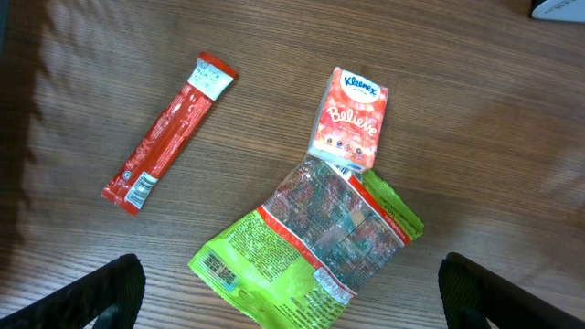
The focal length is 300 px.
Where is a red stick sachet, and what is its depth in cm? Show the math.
Position in the image: (126, 190)
Opposite edges: (118, 204), (221, 60)
Size in the image = √((221 - 118)² + (204 - 60)²) = 177 px
Real size ≈ 15.2 cm
Distance from the camera = focal length × real size / size in the image = 300 × 15.2 / 177 = 25.8 cm
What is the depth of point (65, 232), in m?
0.256
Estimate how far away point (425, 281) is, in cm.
30.4
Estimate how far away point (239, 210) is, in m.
0.272
